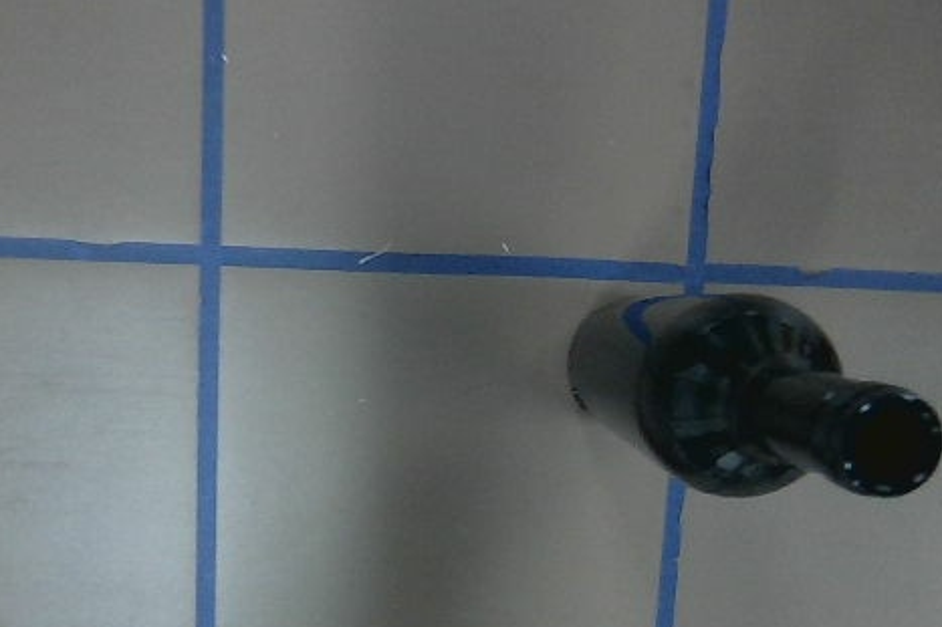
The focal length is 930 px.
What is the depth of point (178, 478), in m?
0.468
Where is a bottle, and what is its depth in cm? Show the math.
Location: (729, 386)
Edges: (756, 295), (756, 494)
Size in pixels = 494 - 295 = 199 px
Real size ≈ 6.8 cm
Depth = focal length × real size / size in pixels = 930 × 6.8 / 199 = 31.8 cm
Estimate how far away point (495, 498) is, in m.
0.481
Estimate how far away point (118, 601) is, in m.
0.476
